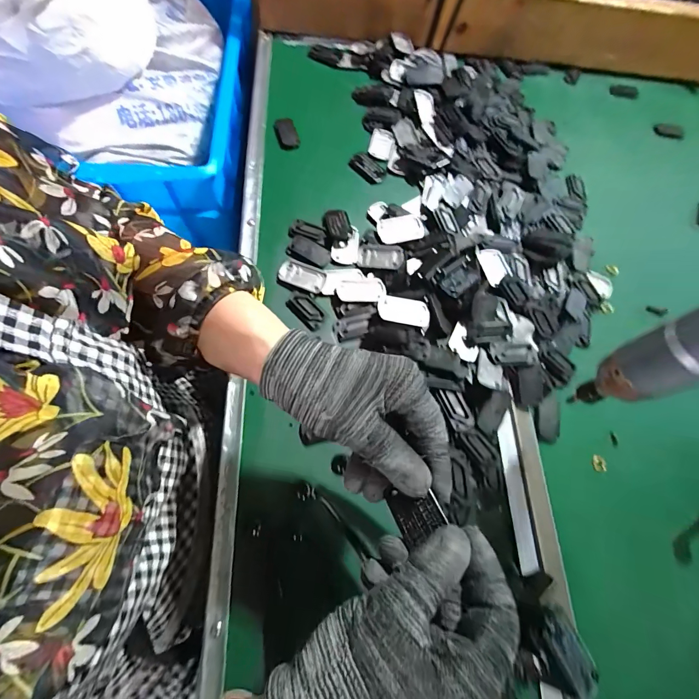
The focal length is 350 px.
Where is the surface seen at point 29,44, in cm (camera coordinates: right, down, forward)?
(-34.5, -32.9, 37.9)

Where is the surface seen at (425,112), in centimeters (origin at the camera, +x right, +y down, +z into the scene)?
(10.5, -32.9, 48.7)

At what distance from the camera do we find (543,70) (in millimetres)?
578

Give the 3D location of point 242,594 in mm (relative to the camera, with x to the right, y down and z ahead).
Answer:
(-85, 196, 281)

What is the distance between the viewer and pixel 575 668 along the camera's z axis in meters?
0.23

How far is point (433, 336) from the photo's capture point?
0.36m

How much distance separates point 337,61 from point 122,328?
1.710ft

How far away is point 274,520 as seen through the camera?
11.93 inches

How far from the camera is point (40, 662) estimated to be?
141 millimetres

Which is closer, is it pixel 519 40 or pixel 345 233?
pixel 345 233

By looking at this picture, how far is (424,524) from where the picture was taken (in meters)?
0.20

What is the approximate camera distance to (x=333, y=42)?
53.7 centimetres

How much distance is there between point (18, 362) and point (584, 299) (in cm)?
50.7

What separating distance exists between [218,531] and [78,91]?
1.836 feet

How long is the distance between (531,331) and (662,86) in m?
0.61

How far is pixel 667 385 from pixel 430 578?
0.19 metres

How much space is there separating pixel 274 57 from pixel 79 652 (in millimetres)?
688

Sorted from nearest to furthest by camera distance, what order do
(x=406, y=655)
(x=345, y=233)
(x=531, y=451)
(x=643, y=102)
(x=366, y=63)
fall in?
(x=406, y=655), (x=531, y=451), (x=345, y=233), (x=366, y=63), (x=643, y=102)

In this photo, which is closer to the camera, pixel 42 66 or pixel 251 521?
pixel 251 521

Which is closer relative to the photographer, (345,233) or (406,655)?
(406,655)

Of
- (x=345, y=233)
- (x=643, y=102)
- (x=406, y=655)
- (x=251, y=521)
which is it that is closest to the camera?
(x=406, y=655)

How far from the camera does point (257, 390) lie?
1.114 ft

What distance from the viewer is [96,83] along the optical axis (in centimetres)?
45.1
